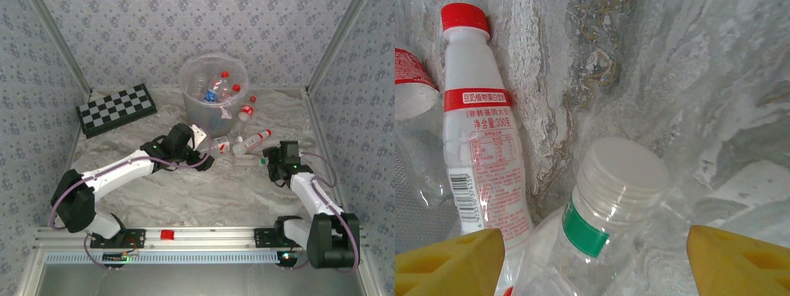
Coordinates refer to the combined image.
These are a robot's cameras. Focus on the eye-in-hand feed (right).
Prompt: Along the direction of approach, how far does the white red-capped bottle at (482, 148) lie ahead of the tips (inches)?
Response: Around 3 in to go.

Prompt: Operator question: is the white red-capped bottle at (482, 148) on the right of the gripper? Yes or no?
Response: No

